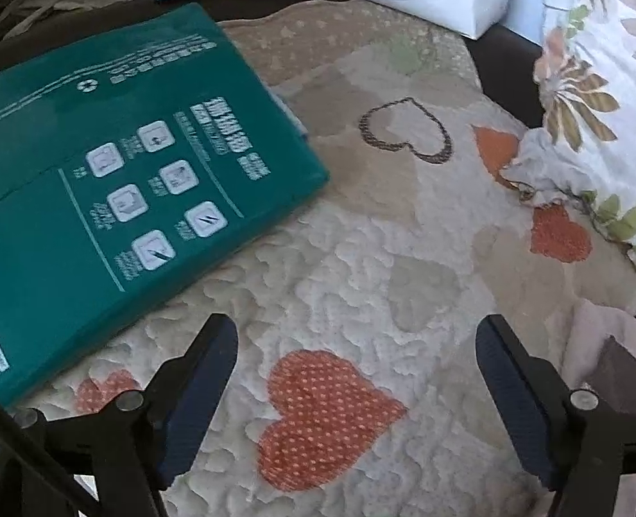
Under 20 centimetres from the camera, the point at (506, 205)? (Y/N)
N
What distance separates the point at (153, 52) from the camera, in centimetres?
26.0 centimetres
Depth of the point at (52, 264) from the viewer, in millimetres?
192 millimetres
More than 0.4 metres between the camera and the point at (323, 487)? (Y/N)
N
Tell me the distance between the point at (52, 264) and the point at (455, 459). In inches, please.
10.7 inches
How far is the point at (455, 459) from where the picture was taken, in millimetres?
221 millimetres
